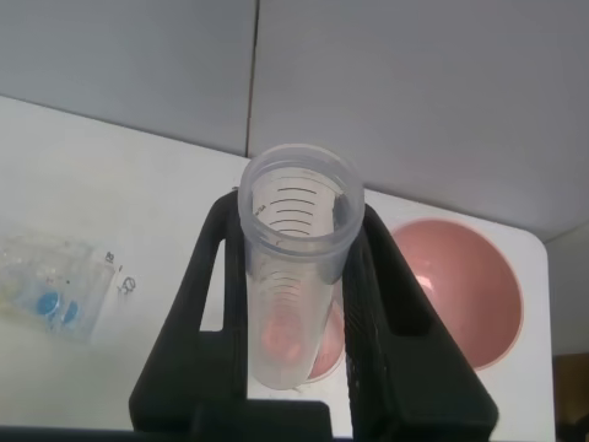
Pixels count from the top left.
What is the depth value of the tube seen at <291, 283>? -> Approximately 114 millimetres
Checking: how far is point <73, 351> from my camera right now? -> Approximately 380 millimetres
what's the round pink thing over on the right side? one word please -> bowl
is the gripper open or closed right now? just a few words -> closed on something
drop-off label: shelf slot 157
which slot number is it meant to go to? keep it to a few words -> shelf slot 157
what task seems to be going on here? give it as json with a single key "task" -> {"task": "picking up or moving a clear graduated tube"}
